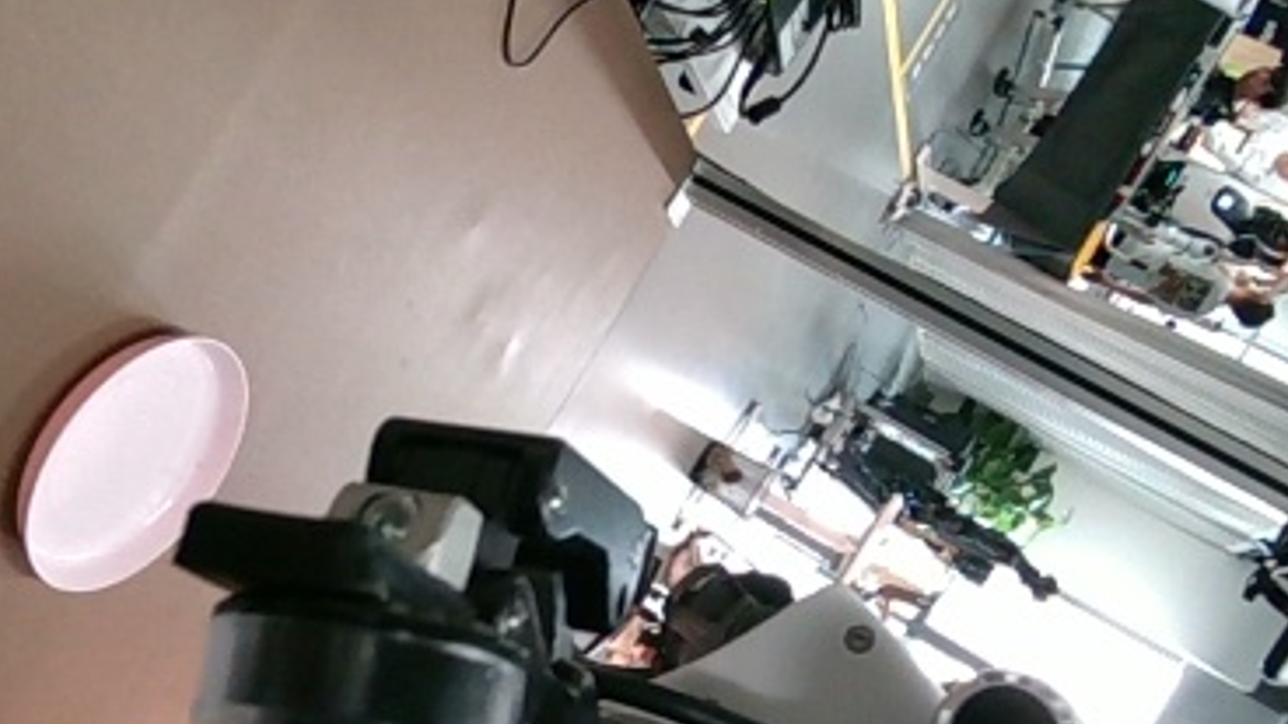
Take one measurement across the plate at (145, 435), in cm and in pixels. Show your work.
Real span ~ 18.4 cm
Edge pixels: (38, 571), (219, 344)
Apparent span = sqrt((219 - 38)**2 + (571 - 344)**2) = 290 px
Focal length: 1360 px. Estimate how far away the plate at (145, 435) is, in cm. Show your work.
Distance = focal length * real span / apparent span = 1360 * 18.4 / 290 = 86.3 cm
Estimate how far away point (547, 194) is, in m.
1.24
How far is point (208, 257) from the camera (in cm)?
84.9
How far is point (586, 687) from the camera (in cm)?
21.0
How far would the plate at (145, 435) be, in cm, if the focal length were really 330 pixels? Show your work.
Distance = focal length * real span / apparent span = 330 * 18.4 / 290 = 20.9 cm
